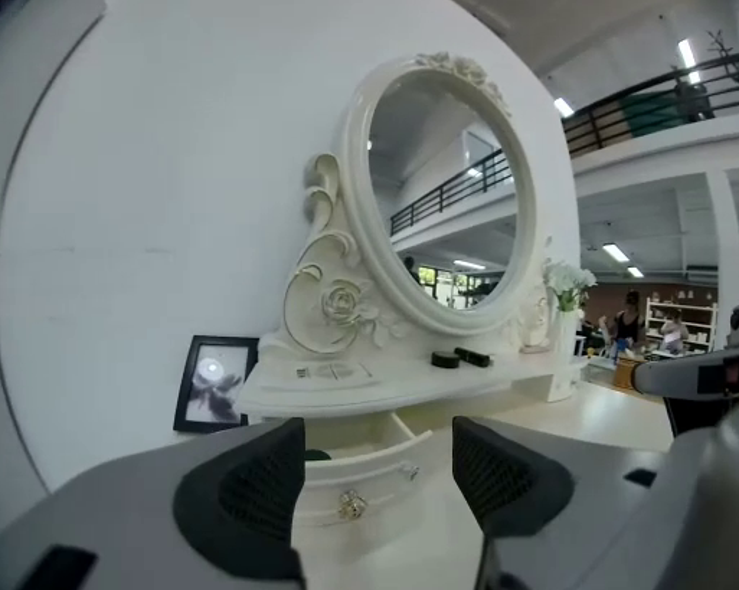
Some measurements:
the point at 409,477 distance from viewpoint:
0.157 meters
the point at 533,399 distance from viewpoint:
0.386 meters
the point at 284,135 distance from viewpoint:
0.333 meters
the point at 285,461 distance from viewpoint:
0.070 meters
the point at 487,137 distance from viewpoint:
0.482 meters
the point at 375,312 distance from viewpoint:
0.348 meters
